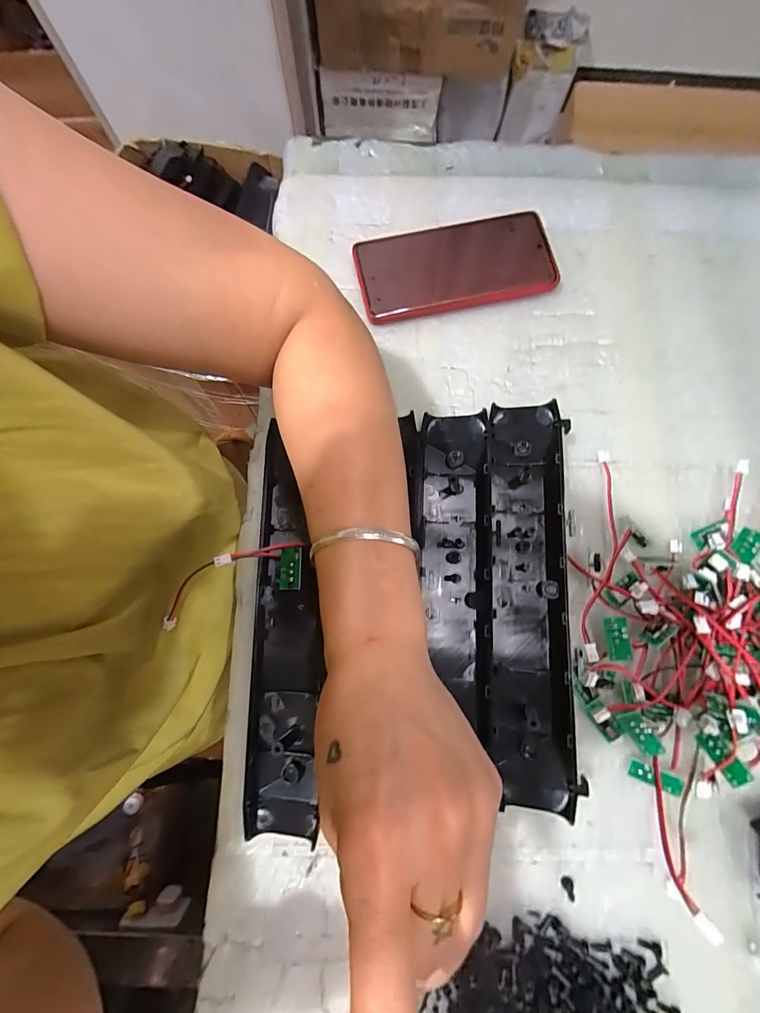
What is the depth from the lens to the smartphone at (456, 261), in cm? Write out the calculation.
Edges: (358, 284), (551, 249)
Physical size parallel to the image plane ≈ 16.6 cm
Size in pixels = √((551 - 358)² + (284 - 249)²) = 196 px
Focal length ≈ 390 px
Distance from the camera = focal length · physical size / size in pixels = 390 · 16.6 / 196 = 33.0 cm
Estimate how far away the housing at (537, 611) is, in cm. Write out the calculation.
Edges: (521, 408), (540, 809)
Physical size parallel to the image plane ≈ 28.1 cm
Size in pixels = √((540 - 521)² + (809 - 408)²) = 401 px
Distance from the camera = focal length · physical size / size in pixels = 390 · 28.1 / 401 = 27.3 cm
